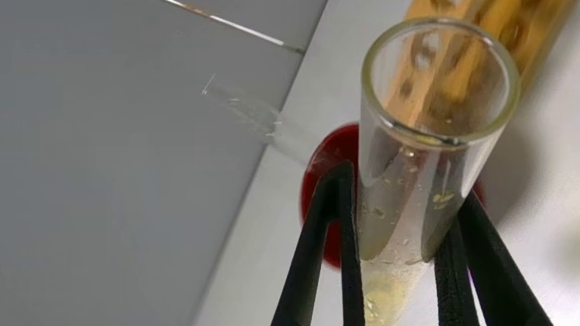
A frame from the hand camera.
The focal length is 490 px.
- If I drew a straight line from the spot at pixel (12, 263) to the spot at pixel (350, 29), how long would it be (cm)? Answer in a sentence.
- It's about 34.5 centimetres.
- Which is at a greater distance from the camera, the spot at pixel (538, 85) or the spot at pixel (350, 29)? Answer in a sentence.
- The spot at pixel (350, 29) is more distant.
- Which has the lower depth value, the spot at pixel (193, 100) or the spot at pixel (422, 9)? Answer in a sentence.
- The spot at pixel (422, 9) is in front.
